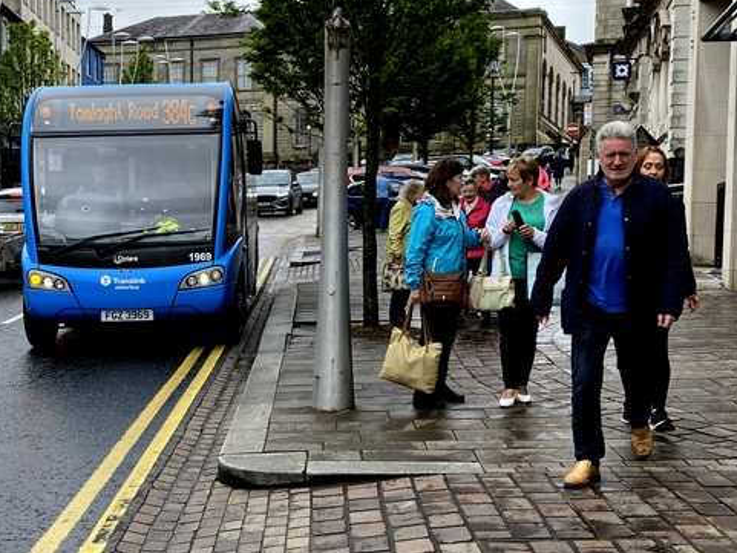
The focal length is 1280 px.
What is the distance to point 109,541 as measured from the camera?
633 centimetres

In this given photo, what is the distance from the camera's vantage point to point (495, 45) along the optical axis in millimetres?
45642

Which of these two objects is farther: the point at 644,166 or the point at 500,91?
the point at 500,91

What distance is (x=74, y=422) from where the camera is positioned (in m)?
9.80

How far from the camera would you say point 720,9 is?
2411 centimetres

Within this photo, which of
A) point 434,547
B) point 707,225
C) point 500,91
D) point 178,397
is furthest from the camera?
point 500,91

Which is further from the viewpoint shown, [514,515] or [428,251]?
[428,251]

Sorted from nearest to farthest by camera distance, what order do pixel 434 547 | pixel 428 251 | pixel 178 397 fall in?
1. pixel 434 547
2. pixel 428 251
3. pixel 178 397

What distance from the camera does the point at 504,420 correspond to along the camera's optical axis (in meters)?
8.57

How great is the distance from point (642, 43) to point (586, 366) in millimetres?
35437

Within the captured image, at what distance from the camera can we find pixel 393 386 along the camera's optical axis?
405 inches

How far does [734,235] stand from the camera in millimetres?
19524

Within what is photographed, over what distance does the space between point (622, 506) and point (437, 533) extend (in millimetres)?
1022

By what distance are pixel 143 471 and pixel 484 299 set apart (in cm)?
523

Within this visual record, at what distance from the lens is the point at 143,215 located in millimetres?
14100

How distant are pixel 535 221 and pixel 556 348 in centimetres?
244

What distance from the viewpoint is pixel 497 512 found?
5996 millimetres

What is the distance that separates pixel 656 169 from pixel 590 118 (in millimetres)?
51414

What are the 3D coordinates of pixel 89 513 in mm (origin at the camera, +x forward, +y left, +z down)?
(6895, 1537, 1310)

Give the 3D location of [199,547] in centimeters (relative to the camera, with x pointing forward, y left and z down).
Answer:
(610, 82, 132)

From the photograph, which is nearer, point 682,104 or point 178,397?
point 178,397

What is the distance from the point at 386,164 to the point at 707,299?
25231 millimetres

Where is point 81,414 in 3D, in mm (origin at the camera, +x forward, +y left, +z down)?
(10146, 2316, 1113)
